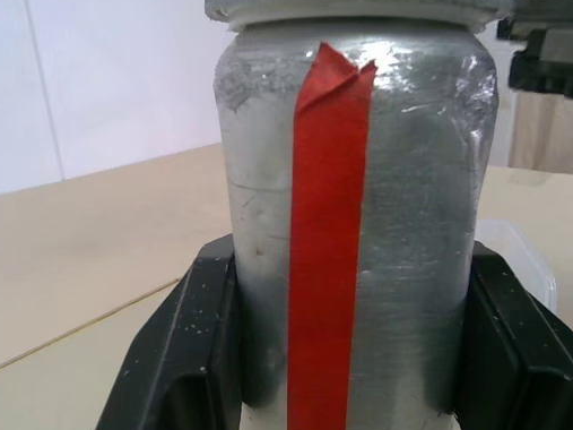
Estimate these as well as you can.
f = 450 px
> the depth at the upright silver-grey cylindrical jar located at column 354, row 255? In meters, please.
About 0.062 m.
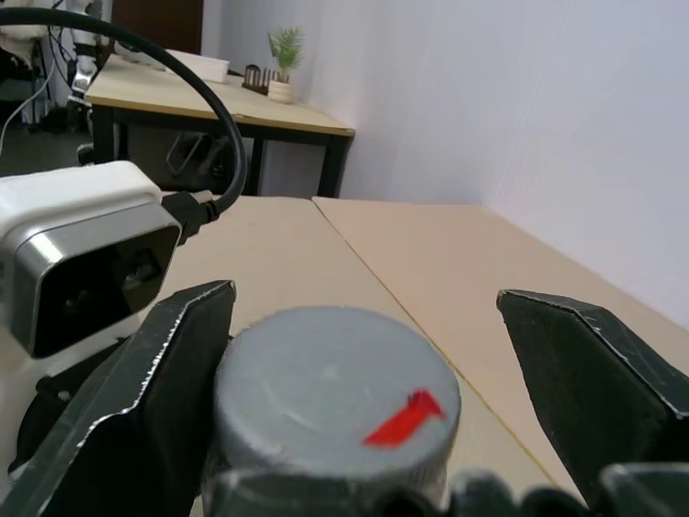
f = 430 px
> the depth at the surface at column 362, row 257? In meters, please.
About 0.562 m.
